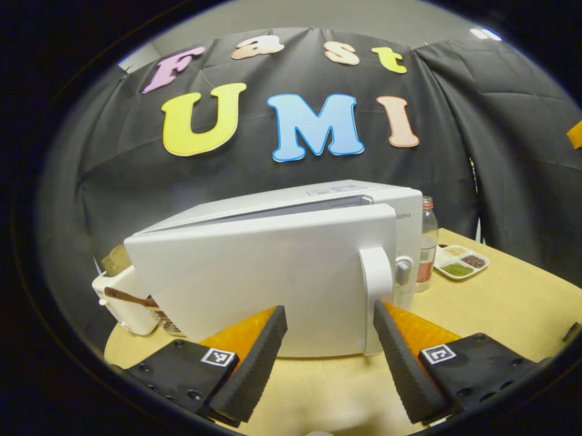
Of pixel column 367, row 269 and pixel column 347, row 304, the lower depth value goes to pixel column 367, row 269.
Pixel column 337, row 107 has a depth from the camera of 66 centimeters.
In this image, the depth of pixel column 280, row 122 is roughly 64 centimeters.
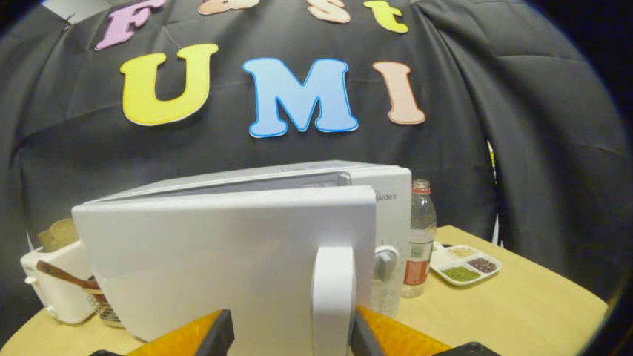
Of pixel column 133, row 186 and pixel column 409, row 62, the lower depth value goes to pixel column 133, row 186.
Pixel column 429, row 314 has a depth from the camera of 31 centimeters.
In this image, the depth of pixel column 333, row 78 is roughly 78 centimeters.
